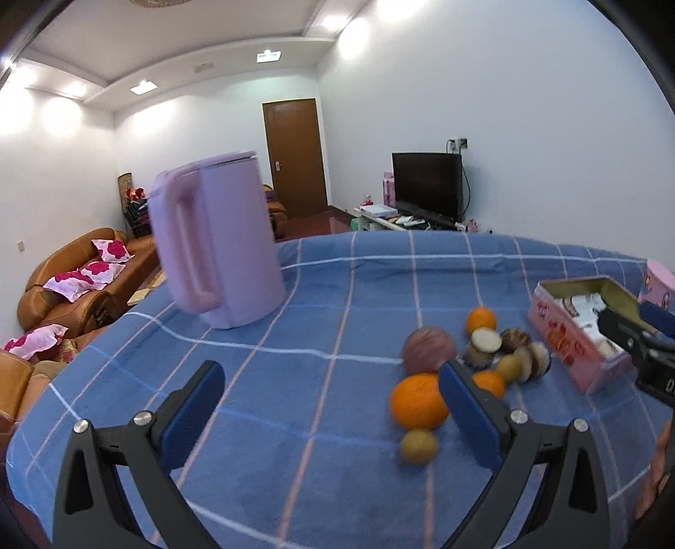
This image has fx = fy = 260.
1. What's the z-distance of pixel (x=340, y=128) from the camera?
about 312.5 cm
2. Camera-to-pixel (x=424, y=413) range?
about 15.4 cm
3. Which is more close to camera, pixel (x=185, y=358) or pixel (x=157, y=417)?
pixel (x=157, y=417)
